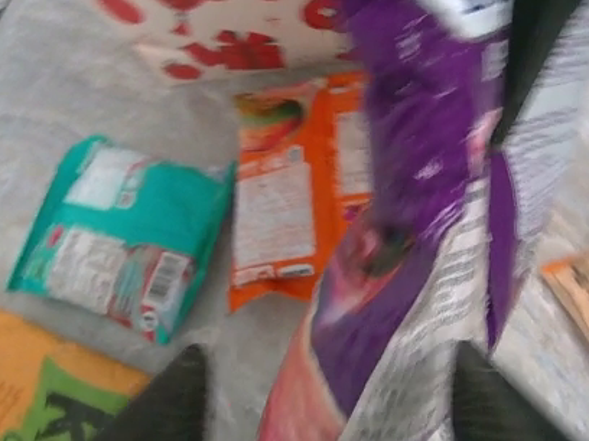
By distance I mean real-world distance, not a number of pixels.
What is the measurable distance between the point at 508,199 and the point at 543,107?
0.022 meters

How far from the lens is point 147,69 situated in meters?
0.503

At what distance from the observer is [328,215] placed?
34.7 centimetres

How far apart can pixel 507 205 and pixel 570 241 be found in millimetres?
217

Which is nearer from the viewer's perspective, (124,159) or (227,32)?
(227,32)

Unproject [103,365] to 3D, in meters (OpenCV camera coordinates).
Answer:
(-0.122, 0.092, 0.376)

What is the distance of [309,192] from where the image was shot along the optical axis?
0.356 metres

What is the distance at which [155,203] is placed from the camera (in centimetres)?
39.4

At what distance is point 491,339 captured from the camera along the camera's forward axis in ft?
0.452

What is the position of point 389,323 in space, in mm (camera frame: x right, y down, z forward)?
(16, 17, 96)

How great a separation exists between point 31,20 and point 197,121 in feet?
0.949

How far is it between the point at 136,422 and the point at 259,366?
29.1 centimetres

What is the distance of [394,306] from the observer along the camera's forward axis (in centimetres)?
9.5

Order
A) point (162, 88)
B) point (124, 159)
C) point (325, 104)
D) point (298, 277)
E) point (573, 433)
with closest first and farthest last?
point (573, 433)
point (298, 277)
point (325, 104)
point (124, 159)
point (162, 88)

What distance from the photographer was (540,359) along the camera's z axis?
297 millimetres

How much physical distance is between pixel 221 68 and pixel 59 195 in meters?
0.156

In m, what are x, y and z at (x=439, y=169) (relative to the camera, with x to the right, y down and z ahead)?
(0.022, -0.008, 0.084)

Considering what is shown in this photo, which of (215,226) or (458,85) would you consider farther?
(215,226)

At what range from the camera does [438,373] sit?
4.22 inches

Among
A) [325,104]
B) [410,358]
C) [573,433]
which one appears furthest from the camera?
[325,104]

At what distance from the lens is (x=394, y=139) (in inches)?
3.38

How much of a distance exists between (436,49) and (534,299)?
0.264m

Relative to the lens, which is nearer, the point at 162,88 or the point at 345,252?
the point at 345,252
